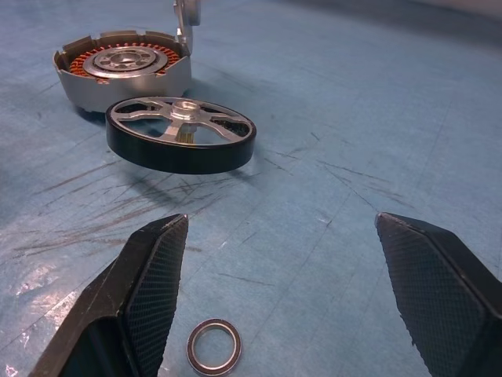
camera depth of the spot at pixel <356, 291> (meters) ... 0.14
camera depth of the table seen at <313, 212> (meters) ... 0.17
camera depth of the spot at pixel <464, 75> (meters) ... 0.31
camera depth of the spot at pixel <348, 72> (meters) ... 0.30
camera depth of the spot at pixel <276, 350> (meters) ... 0.12
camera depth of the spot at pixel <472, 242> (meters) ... 0.16
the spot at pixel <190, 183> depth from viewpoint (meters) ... 0.18
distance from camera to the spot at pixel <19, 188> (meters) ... 0.17
